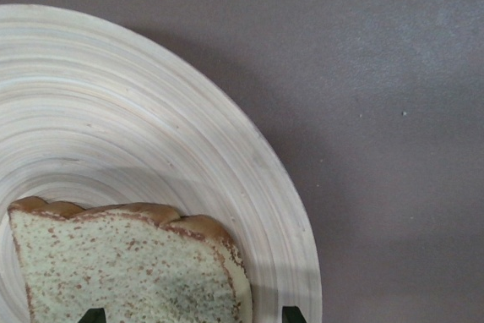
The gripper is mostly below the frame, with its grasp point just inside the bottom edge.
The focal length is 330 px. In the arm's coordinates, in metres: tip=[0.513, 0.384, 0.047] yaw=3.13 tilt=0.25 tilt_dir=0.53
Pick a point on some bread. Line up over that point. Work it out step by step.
Bread: at (164, 271)
Spot straight below the gripper: (197, 308)
Gap right in the picture: about -0.017 m
Gap up in the picture: about 0.021 m
Picture right, in the arm's axes = (cos(yaw), sin(yaw)) = (cos(3.13), sin(3.13)) = (-1.000, 0.012)
Picture up, in the arm's axes = (-sin(yaw), cos(yaw)) = (-0.012, -1.000)
Move = gap right * picture right + gap up * picture up = -0.017 * (-1.000, 0.012) + 0.021 * (-0.012, -1.000) = (0.017, -0.021) m
New position = tip + move = (0.513, 0.384) + (0.017, -0.021) = (0.530, 0.363) m
Length of the move = sqrt(0.017^2 + (-0.021)^2) = 0.027 m
Already lined up (within 0.02 m)? 0.027 >= 0.02, so no
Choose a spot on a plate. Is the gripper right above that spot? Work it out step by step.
Plate: at (66, 106)
Spot straight below the gripper: (197, 308)
Gap right in the picture: about -0.066 m
Gap up in the picture: about 0.103 m
Picture right, in the arm's axes = (cos(yaw), sin(yaw)) = (cos(3.13), sin(3.13)) = (-1.000, 0.012)
Picture up, in the arm's axes = (-sin(yaw), cos(yaw)) = (-0.012, -1.000)
Move = gap right * picture right + gap up * picture up = -0.066 * (-1.000, 0.012) + 0.103 * (-0.012, -1.000) = (0.065, -0.104) m
New position = tip + move = (0.513, 0.384) + (0.065, -0.104) = (0.578, 0.280) m
Length of the move = sqrt(0.065^2 + (-0.104)^2) = 0.123 m
Lined up (within 0.02 m)? 0.123 >= 0.02, so no
